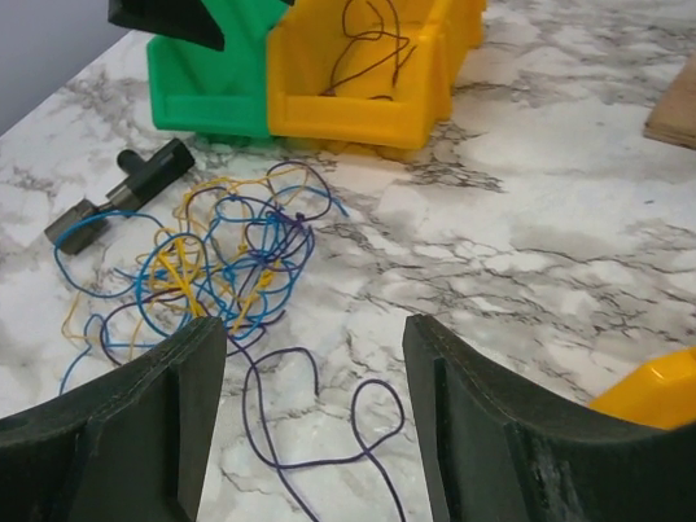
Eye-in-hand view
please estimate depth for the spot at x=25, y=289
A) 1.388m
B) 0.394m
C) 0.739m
B
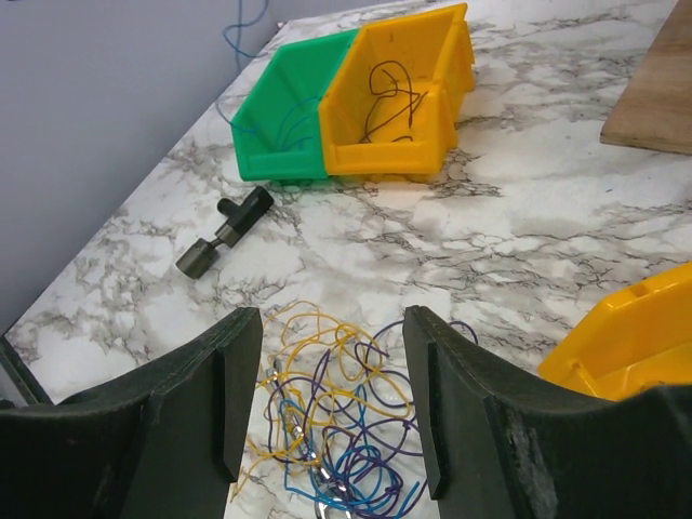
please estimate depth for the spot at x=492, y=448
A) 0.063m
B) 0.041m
A
